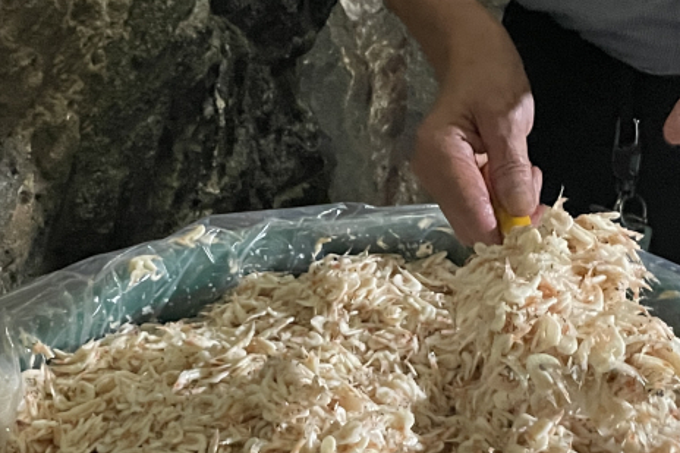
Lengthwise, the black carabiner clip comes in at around 0.1 m.
